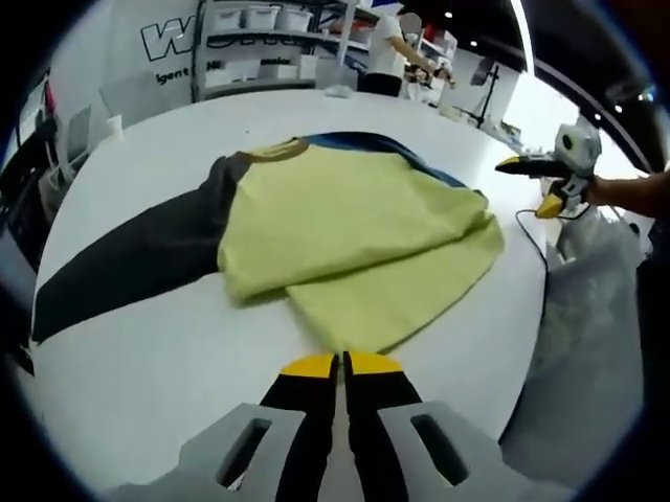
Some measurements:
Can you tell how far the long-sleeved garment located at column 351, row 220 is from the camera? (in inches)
9.4

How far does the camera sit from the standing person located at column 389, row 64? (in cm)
116.3

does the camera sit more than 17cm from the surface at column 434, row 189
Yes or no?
yes

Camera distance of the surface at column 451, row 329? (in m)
0.169

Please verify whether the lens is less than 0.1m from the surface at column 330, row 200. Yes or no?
no

